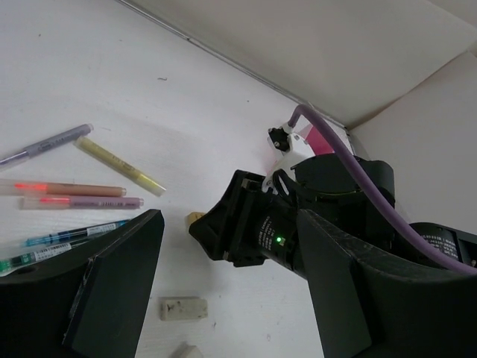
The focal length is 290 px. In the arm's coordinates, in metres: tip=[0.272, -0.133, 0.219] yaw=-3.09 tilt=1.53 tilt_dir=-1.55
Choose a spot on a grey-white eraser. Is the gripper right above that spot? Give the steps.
Grey-white eraser: at (174, 309)
Where the gripper would land: (100, 300)
Gap right in the picture ≈ 0.076 m
Gap up in the picture ≈ 0.001 m
Picture right, in the arm's axes = (cos(yaw), sin(yaw)) = (cos(-3.09), sin(-3.09)) = (-0.999, -0.052)
Picture up, in the arm's axes = (-sin(yaw), cos(yaw)) = (0.052, -0.999)
Move = gap right · picture right + gap up · picture up = 0.076 · (-0.999, -0.052) + 0.001 · (0.052, -0.999) = (-0.076, -0.005) m
New position = tip + move = (0.272, -0.133) + (-0.076, -0.005) = (0.196, -0.138) m
Length of the move = √((-0.076)² + (-0.005)²) = 0.076 m
Lined up (within 0.02 m)? 0.076 ≥ 0.02, so no
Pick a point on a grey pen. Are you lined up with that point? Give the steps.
Grey pen: at (35, 149)
Where the gripper would land: (100, 300)
Gap right in the picture ≈ -0.106 m
Gap up in the picture ≈ 0.131 m
Picture right, in the arm's axes = (cos(yaw), sin(yaw)) = (cos(-3.09), sin(-3.09)) = (-0.999, -0.052)
Picture up, in the arm's axes = (-sin(yaw), cos(yaw)) = (0.052, -0.999)
Move = gap right · picture right + gap up · picture up = -0.106 · (-0.999, -0.052) + 0.131 · (0.052, -0.999) = (0.113, -0.125) m
New position = tip + move = (0.272, -0.133) + (0.113, -0.125) = (0.385, -0.258) m
Length of the move = √(0.113² + (-0.125)²) = 0.169 m
Lined up (within 0.02 m)? 0.169 ≥ 0.02, so no
